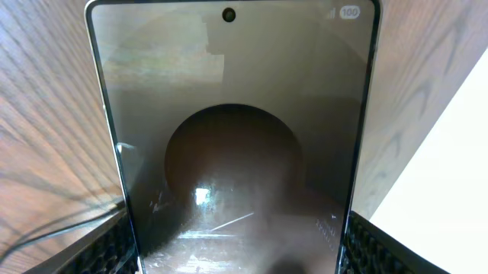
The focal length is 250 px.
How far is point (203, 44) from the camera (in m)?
0.071
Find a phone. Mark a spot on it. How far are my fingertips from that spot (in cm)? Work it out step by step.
Where the fingertips would meet: pixel (243, 225), depth ≈ 9.5 cm
Phone: pixel (234, 77), depth ≈ 7.4 cm
Ahead = object depth - fingertip depth = 7.4 - 9.5 = -2.1 cm
Right of the fingertips ≈ -0.2 cm
Down from the fingertips ≈ -5.2 cm
Straight-line distance = √(ahead² + right² + down²) = √((-2.1)² + (-0.2)² + (-5.2)²) = 5.6 cm
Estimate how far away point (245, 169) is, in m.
0.083
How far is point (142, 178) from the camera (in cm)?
8.6
